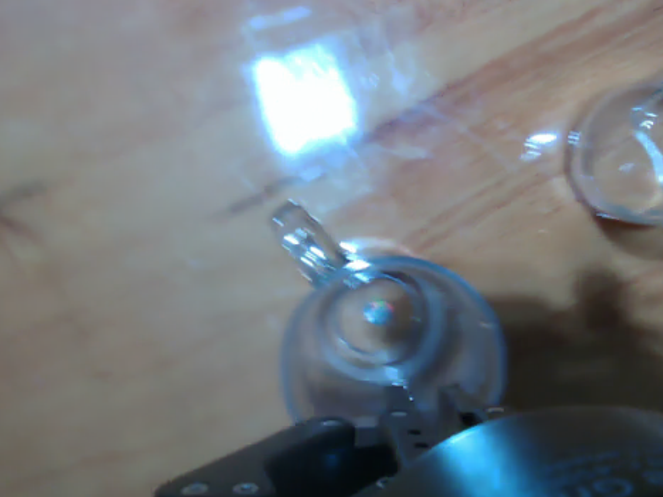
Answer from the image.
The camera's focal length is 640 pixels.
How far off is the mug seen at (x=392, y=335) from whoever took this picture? The camera is 387 mm from the mug seen at (x=392, y=335).
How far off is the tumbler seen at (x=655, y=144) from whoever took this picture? The camera is 375 mm from the tumbler seen at (x=655, y=144).
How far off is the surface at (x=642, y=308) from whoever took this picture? The camera is 387 mm from the surface at (x=642, y=308).
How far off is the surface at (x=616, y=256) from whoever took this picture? The camera is 384 mm from the surface at (x=616, y=256).
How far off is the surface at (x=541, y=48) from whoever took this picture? The camera is 374 mm from the surface at (x=541, y=48).
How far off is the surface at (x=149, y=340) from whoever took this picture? The camera is 396 mm from the surface at (x=149, y=340).
